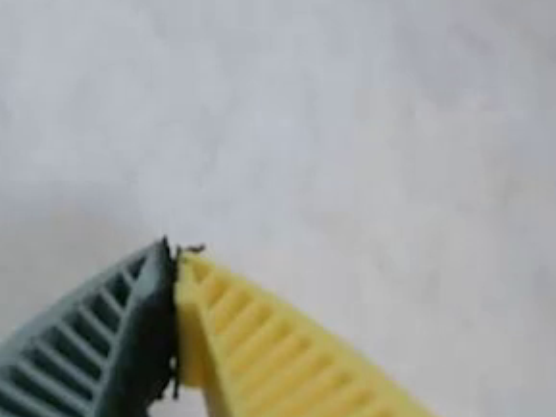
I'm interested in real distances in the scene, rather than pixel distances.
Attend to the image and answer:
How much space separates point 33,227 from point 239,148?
4.3cm

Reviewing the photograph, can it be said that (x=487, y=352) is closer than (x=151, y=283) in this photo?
No

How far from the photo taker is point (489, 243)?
0.154 metres

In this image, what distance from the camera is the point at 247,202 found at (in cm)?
16.0

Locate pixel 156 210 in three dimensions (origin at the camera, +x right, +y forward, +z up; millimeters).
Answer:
(-23, 163, 0)

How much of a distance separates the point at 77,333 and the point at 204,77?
0.067m

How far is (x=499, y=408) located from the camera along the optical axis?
0.150 meters

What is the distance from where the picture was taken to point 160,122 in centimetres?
16.6

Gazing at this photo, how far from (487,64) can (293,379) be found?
0.080 m

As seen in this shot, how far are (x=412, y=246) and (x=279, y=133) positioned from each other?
0.104 ft

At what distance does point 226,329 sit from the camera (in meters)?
0.115

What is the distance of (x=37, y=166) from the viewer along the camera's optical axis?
6.66 inches

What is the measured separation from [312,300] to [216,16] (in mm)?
58

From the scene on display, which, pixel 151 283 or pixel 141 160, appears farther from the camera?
pixel 141 160

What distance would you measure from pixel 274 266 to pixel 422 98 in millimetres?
41

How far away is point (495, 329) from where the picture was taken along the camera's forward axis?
15.2 cm

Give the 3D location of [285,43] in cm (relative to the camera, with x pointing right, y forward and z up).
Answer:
(0.2, 16.5, 3.2)

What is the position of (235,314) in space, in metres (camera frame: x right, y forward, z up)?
(-0.006, 0.119, -0.014)

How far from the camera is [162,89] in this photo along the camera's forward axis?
0.167 metres

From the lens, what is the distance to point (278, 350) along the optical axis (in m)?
0.110
